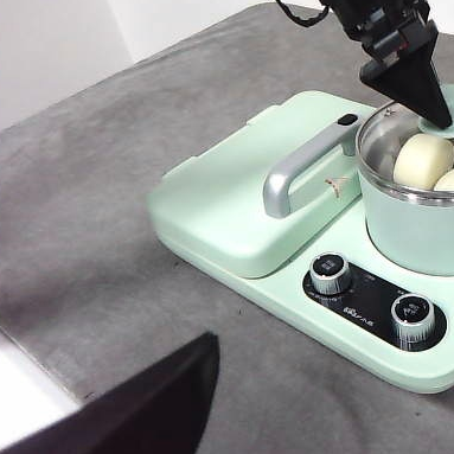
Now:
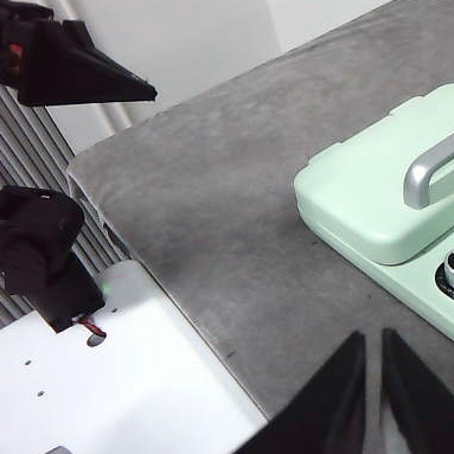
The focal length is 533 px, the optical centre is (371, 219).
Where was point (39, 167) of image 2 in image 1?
out of view
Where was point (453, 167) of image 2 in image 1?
[312, 174]
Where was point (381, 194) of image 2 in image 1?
[241, 207]
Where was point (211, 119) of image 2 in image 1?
[51, 139]
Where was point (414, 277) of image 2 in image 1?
[281, 288]
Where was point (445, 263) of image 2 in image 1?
[310, 270]
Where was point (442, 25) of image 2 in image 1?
[298, 33]
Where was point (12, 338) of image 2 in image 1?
out of view
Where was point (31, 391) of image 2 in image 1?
out of view
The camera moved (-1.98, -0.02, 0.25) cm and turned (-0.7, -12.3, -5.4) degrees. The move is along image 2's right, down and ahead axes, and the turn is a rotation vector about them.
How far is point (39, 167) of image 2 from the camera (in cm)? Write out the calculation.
Match in image 1: out of view, so can't triangulate
Depth by eye ≈ 145.1 cm
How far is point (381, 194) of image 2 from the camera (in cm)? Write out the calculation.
Match in image 1: (241, 207)
Lens distortion: small
With the camera's turn undone = (241, 207) rotated by (0.7, 12.3, 5.4) degrees = (360, 194)
Disparity in x = 360 − 381 = -21 px
Pixels from centre = 360 − 371 = -11 px
Depth = (focal length × move right − pixels from centre × move ahead) / disparity = (533 × (-1.98) − (-11) × 0.25) / (-21) = (-1055.34 − (-2.75)) / (-21) = -1052.59 / (-21) = 50.1 cm
